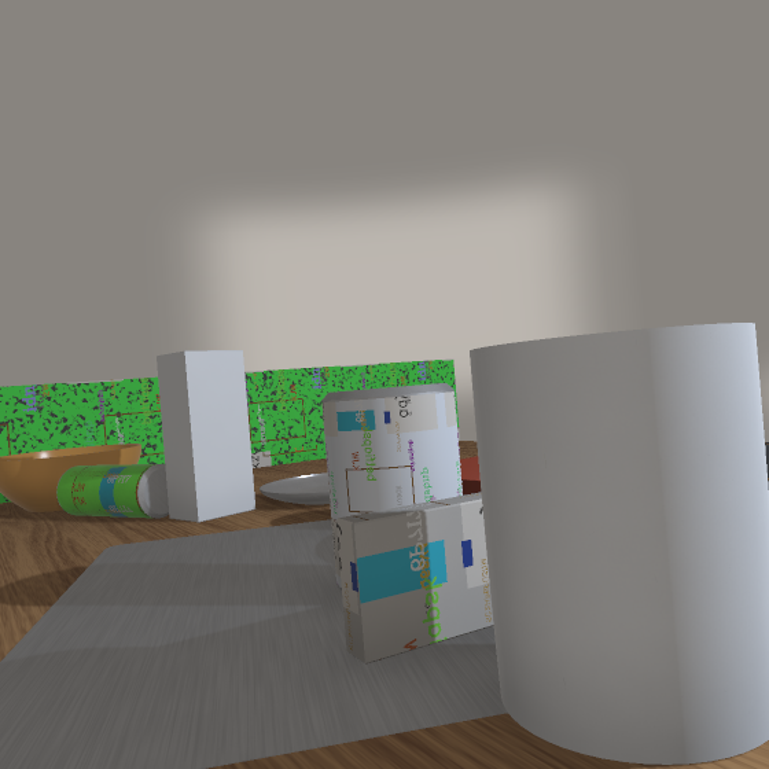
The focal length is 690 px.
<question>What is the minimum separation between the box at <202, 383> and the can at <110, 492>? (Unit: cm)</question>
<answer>1.0 centimetres</answer>
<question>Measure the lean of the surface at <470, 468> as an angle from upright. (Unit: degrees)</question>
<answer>5 deg</answer>
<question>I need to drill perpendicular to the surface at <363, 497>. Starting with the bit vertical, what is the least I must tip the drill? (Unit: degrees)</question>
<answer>90 deg</answer>
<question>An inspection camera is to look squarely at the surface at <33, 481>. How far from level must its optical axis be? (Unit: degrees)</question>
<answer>29 deg</answer>
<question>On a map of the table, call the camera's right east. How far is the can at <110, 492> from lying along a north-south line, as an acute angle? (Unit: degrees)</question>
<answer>59 deg</answer>
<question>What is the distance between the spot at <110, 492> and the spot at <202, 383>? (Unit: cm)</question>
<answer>14.8 centimetres</answer>
